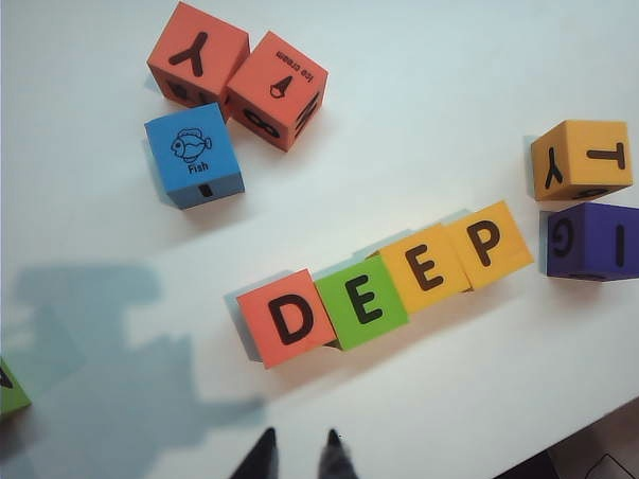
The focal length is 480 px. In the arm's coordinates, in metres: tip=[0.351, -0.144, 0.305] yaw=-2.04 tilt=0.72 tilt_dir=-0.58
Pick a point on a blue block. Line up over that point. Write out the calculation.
Blue block: at (189, 140)
Going straight down, the gripper lands at: (297, 381)
Error right in the picture ≈ -0.079 m
Error up in the picture ≈ 0.156 m
Picture right, in the arm's axes = (cos(yaw), sin(yaw)) = (cos(-2.04), sin(-2.04)) = (-0.452, -0.892)
Picture up, in the arm's axes = (-sin(yaw), cos(yaw)) = (0.892, -0.452)
Move = error right × picture right + error up × picture up = -0.079 × (-0.452, -0.892) + 0.156 × (0.892, -0.452) = (0.175, 0.000) m
New position = tip + move = (0.351, -0.144) + (0.175, 0.000) = (0.526, -0.144) m
Length of the move = √(0.175² + 0.000²) = 0.175 m
Lined up before moving (within 0.02 m)? 0.175 ≥ 0.02, so no
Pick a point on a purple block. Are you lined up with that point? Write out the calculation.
Purple block: at (597, 243)
Going straight down, the gripper lands at: (297, 381)
Error right in the picture ≈ 0.212 m
Error up in the picture ≈ 0.105 m
Picture right, in the arm's axes = (cos(yaw), sin(yaw)) = (cos(-2.04), sin(-2.04)) = (-0.452, -0.892)
Picture up, in the arm's axes = (-sin(yaw), cos(yaw)) = (0.892, -0.452)
Move = error right × picture right + error up × picture up = 0.212 × (-0.452, -0.892) + 0.105 × (0.892, -0.452) = (-0.002, -0.237) m
New position = tip + move = (0.351, -0.144) + (-0.002, -0.237) = (0.349, -0.381) m
Length of the move = √((-0.002)² + (-0.237)²) = 0.237 m
Lined up (within 0.02 m)? 0.237 ≥ 0.02, so no
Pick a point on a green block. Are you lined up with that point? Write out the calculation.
Green block: at (358, 296)
Going straight down, the gripper lands at: (297, 381)
Error right in the picture ≈ 0.037 m
Error up in the picture ≈ 0.059 m
Picture right, in the arm's axes = (cos(yaw), sin(yaw)) = (cos(-2.04), sin(-2.04)) = (-0.452, -0.892)
Picture up, in the arm's axes = (-sin(yaw), cos(yaw)) = (0.892, -0.452)
Move = error right × picture right + error up × picture up = 0.037 × (-0.452, -0.892) + 0.059 × (0.892, -0.452) = (0.036, -0.060) m
New position = tip + move = (0.351, -0.144) + (0.036, -0.060) = (0.387, -0.204) m
Length of the move = √(0.036² + (-0.060)²) = 0.070 m
Lined up (within 0.02 m)? 0.070 ≥ 0.02, so no
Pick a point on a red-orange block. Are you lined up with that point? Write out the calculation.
Red-orange block: at (277, 90)
Going straight down, the gripper lands at: (297, 381)
Error right in the picture ≈ -0.023 m
Error up in the picture ≈ 0.197 m
Picture right, in the arm's axes = (cos(yaw), sin(yaw)) = (cos(-2.04), sin(-2.04)) = (-0.452, -0.892)
Picture up, in the arm's axes = (-sin(yaw), cos(yaw)) = (0.892, -0.452)
Move = error right × picture right + error up × picture up = -0.023 × (-0.452, -0.892) + 0.197 × (0.892, -0.452) = (0.186, -0.069) m
New position = tip + move = (0.351, -0.144) + (0.186, -0.069) = (0.537, -0.213) m
Length of the move = √(0.186² + (-0.069)²) = 0.198 m
Lined up (within 0.02 m)? 0.198 ≥ 0.02, so no
